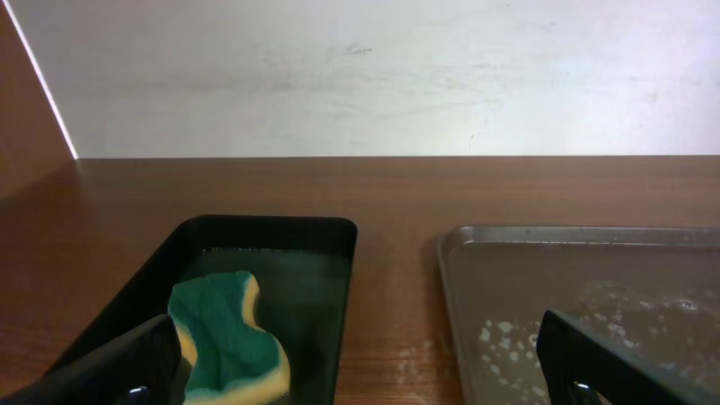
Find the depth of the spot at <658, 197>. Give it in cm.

That's 48.2 centimetres.

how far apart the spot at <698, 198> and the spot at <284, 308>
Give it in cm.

My estimate is 54.4 centimetres.

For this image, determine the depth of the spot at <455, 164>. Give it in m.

Roughly 0.587 metres.

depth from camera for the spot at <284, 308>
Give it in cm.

Somewhere near 32.9 centimetres.

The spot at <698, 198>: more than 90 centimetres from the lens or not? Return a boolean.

False

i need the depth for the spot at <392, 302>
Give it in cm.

The depth is 33.5 centimetres.

